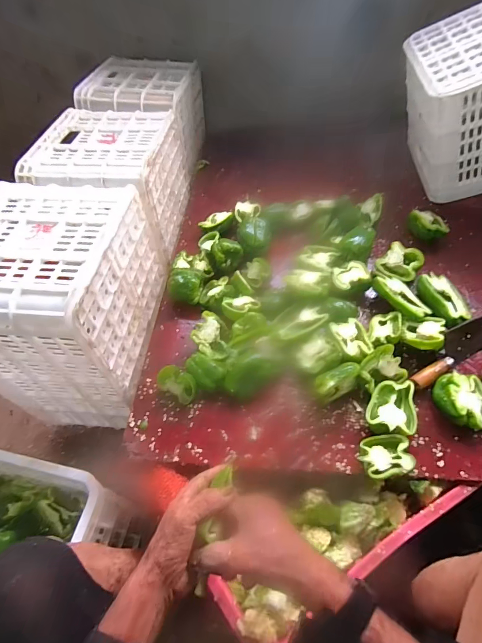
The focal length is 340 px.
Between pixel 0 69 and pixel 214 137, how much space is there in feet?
2.42

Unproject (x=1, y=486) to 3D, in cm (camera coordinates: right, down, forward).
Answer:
(-46.6, 32.2, 66.8)

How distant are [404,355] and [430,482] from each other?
0.22m

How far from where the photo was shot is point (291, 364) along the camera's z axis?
2.103ft

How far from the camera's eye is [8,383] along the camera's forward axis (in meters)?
0.70

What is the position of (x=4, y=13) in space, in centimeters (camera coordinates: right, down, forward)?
(-75.2, -98.2, 109.5)

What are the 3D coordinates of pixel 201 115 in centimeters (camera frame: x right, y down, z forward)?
(-13.6, -71.1, 118.4)

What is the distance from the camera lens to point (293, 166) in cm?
110.6

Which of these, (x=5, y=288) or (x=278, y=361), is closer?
(x=5, y=288)

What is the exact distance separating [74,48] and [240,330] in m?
1.25

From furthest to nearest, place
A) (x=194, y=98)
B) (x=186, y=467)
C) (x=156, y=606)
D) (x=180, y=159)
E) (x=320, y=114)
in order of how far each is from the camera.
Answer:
(x=320, y=114) → (x=194, y=98) → (x=180, y=159) → (x=186, y=467) → (x=156, y=606)

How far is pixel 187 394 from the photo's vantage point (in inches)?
24.57

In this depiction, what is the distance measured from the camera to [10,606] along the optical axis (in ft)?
1.04

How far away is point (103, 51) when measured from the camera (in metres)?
1.21

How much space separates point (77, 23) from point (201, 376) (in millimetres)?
1303

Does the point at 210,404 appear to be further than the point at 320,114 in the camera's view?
No

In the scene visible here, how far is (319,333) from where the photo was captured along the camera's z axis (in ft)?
2.11

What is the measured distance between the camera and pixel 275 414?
0.61 m

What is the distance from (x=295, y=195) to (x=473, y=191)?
0.45 m

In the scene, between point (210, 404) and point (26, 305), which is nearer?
point (26, 305)

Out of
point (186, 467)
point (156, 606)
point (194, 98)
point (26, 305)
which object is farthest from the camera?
point (194, 98)

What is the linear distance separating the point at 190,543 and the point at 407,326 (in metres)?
0.53

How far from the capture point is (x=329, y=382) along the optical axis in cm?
57.5
